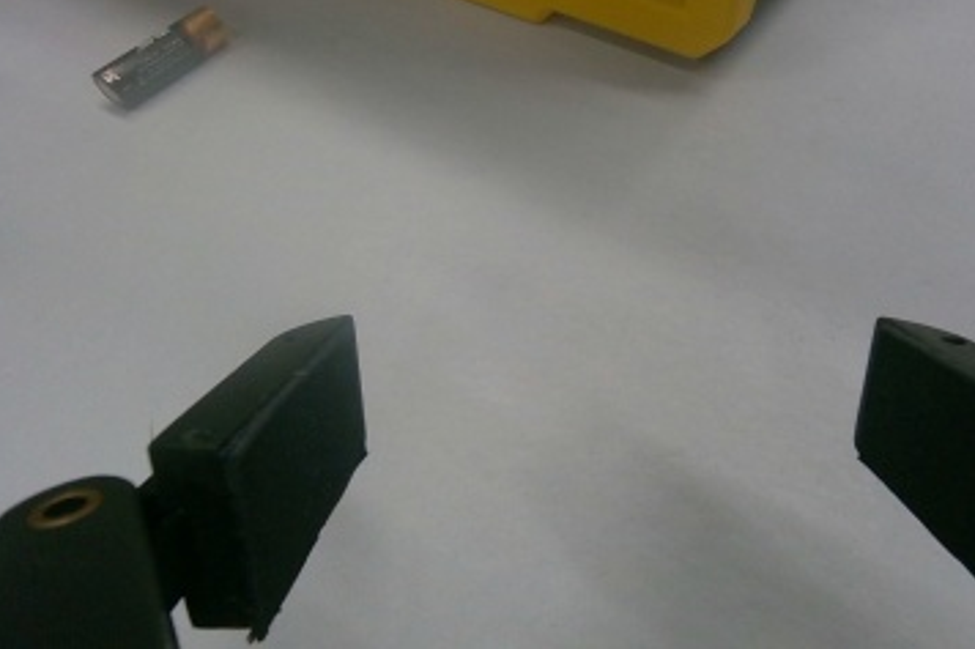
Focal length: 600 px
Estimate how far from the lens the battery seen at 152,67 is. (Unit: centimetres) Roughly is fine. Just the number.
21
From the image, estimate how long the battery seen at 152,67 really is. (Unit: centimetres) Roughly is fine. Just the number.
5
